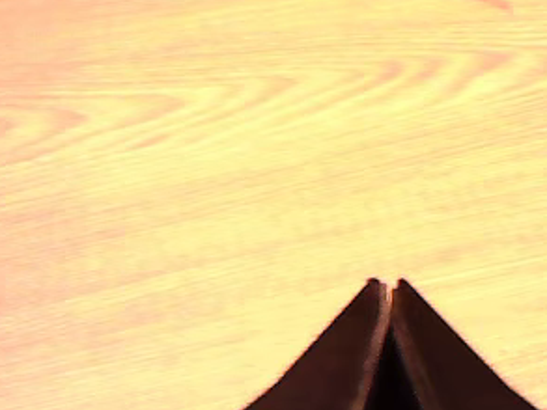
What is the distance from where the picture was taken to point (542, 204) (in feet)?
0.947

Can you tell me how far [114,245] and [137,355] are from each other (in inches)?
1.89

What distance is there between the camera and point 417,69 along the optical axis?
1.155ft

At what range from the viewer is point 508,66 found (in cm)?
34.6

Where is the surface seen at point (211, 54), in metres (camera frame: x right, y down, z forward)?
(-0.027, -0.066, 0.376)

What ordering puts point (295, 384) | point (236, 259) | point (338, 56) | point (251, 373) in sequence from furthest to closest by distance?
point (338, 56)
point (236, 259)
point (251, 373)
point (295, 384)

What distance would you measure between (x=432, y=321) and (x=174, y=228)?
19.8 centimetres

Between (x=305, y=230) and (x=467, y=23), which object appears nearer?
(x=305, y=230)

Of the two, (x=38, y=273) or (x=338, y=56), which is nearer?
(x=38, y=273)

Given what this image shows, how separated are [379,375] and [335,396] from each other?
1.6 cm

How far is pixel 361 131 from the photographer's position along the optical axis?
328 millimetres

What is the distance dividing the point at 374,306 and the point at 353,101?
0.230 meters

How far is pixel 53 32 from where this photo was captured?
404 millimetres

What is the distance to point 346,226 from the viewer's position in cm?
29.4

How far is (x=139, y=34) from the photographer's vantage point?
395 mm

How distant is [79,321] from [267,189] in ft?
0.255

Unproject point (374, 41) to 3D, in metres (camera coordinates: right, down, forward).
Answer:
(0.044, -0.073, 0.370)

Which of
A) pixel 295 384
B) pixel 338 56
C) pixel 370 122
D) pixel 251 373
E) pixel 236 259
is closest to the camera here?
pixel 295 384

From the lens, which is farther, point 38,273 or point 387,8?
point 387,8

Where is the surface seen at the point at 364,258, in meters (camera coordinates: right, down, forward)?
(0.030, 0.018, 0.282)

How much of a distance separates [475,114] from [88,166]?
0.150 m

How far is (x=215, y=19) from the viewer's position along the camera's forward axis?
1.303 ft

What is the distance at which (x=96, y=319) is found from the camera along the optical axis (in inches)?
11.02
